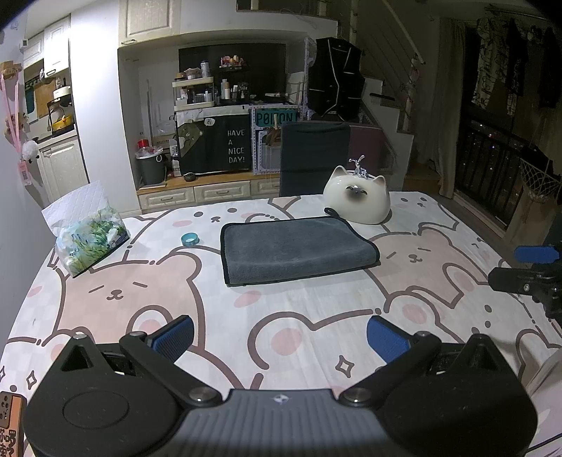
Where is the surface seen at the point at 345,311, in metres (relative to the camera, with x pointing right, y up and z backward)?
(0.107, -0.090, -0.415)

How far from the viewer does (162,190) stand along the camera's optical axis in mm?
2008

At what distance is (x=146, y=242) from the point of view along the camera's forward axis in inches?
21.64

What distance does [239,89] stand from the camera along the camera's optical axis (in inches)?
68.81

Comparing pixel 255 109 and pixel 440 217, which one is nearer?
pixel 440 217

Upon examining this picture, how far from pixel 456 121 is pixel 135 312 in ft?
10.81

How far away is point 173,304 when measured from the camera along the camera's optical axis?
414 mm

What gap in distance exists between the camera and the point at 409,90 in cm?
187.4

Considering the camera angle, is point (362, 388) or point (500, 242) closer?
point (362, 388)

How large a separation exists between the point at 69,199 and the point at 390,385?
639 mm

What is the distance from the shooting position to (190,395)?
0.06 metres

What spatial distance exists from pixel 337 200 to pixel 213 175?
5.789 ft

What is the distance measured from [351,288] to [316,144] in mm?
1012

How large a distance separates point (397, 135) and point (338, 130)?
132.8cm

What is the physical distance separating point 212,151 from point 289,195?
1.02 m

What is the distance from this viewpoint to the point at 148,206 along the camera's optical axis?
6.781 ft

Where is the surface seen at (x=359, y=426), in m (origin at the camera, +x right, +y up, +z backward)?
(0.018, -0.037, -0.047)

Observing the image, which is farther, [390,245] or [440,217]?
[440,217]

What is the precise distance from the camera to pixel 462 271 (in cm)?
49.5

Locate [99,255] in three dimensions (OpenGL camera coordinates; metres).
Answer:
(-0.401, 0.003, -0.485)

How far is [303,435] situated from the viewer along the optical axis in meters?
0.05

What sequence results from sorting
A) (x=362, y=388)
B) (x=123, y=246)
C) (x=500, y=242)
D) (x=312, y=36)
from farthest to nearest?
(x=500, y=242), (x=312, y=36), (x=123, y=246), (x=362, y=388)

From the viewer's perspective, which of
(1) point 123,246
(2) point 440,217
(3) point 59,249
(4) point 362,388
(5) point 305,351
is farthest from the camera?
(2) point 440,217
